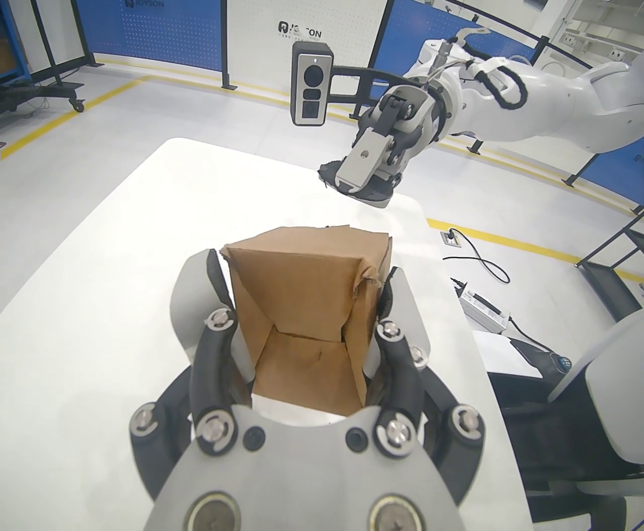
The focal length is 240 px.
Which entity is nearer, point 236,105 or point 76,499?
point 76,499

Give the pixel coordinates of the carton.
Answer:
(307,296)

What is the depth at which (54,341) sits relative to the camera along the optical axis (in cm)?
22.5

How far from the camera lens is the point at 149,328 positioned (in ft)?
0.848

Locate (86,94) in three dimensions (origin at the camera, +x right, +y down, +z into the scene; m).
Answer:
(-1.931, -1.538, 1.909)

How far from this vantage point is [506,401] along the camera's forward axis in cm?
60.4

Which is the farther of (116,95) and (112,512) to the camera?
(116,95)

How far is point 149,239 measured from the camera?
33.3 centimetres

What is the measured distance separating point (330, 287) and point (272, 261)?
0.088 feet

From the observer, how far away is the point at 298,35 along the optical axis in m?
2.148

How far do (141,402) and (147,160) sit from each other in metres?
0.431

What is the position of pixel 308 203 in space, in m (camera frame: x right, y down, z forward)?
(0.002, -0.130, 0.472)

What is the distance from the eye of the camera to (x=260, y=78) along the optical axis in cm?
246.9

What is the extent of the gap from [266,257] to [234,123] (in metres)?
2.363

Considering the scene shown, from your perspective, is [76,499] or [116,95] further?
[116,95]

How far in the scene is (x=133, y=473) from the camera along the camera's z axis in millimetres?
179

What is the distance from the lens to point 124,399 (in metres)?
0.211

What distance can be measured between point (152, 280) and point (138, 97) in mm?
2682
